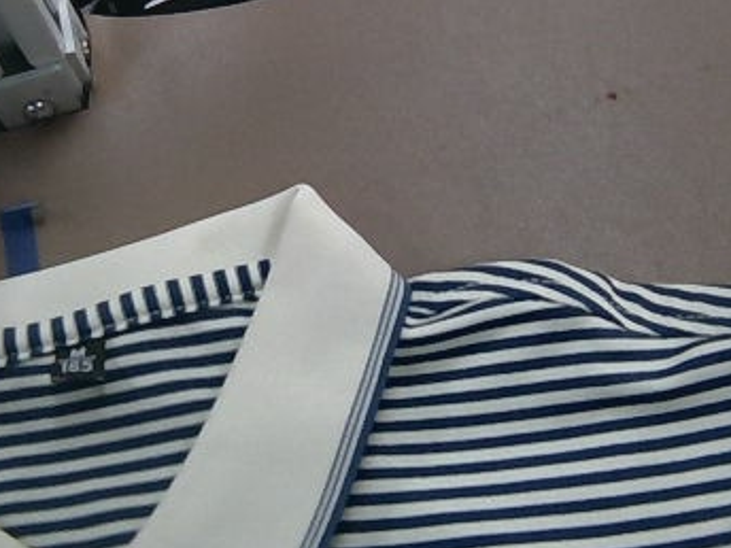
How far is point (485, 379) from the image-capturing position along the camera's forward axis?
10.18 inches

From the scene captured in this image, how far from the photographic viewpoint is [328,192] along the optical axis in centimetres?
29.4

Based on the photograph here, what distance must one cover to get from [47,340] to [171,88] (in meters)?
0.093

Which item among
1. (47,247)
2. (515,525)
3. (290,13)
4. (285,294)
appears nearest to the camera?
(515,525)

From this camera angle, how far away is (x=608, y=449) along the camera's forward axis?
250 millimetres

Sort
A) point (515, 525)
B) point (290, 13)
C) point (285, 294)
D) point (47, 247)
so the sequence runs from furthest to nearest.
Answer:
point (290, 13) → point (47, 247) → point (285, 294) → point (515, 525)

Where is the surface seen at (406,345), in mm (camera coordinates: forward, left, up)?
(259, -11, -18)

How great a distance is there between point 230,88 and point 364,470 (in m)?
0.132

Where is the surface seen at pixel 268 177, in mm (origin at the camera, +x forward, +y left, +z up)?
(298, 30, 30)

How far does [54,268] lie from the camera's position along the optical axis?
286 mm

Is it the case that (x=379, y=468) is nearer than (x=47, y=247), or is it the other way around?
(x=379, y=468)

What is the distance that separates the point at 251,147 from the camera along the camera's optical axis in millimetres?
303

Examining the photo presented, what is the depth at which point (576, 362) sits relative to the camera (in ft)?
0.838

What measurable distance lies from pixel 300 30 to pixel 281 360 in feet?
0.394

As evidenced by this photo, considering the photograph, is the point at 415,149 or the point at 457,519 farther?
the point at 415,149

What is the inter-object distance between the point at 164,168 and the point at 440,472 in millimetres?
126

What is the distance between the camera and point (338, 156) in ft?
0.981

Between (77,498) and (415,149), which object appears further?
(415,149)

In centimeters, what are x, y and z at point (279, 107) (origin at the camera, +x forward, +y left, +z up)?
(30.8, 2.7, 5.3)

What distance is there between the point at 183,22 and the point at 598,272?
159mm

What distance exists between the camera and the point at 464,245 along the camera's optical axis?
0.283m

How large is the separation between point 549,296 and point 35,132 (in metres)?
0.170

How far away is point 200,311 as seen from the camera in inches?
10.77
